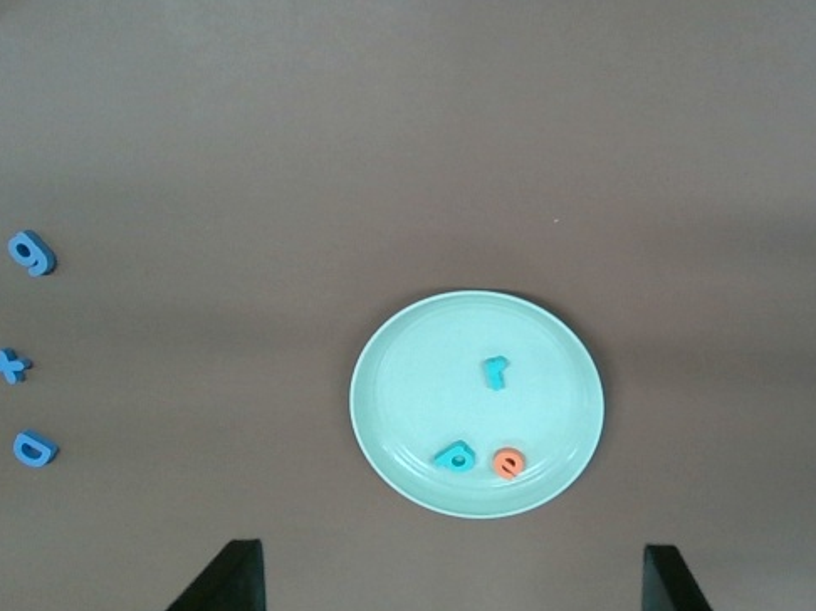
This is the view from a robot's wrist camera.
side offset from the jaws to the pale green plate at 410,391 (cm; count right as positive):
-6.1
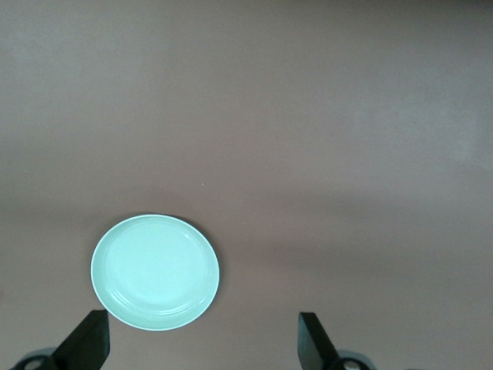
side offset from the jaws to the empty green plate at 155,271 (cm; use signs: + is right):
-10.3
